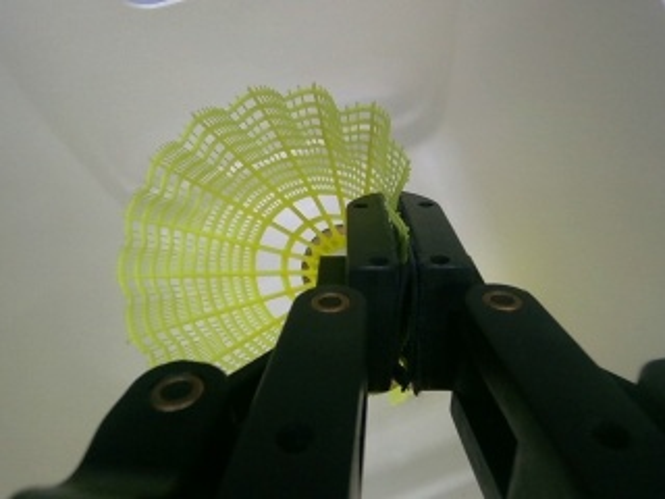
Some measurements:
> Find the depth of the surface at 587,177.
Options: 0.113m | 0.245m | 0.052m
0.245m
> The surface at 537,152 is how far from the camera?
Options: 0.057m | 0.093m | 0.152m | 0.249m
0.249m
> Tell me the distance from the camera to the surface at 42,371.
Options: 0.026m | 0.224m | 0.109m | 0.053m
0.224m
> Please tell me the depth of the surface at 25,287 as seen from the camera.
Options: 0.231m | 0.040m | 0.129m | 0.072m
0.231m
> What's the depth to the surface at 30,256?
Options: 0.158m | 0.235m | 0.106m | 0.349m
0.235m
> The surface at 119,375 — depth?
Options: 0.334m | 0.224m | 0.496m
0.224m
> Let me know the depth of the surface at 645,325.
Options: 0.228m | 0.130m
0.228m
> Can you estimate how far the surface at 25,287 is from the surface at 537,152?
Options: 0.148m | 0.280m | 0.078m
0.280m
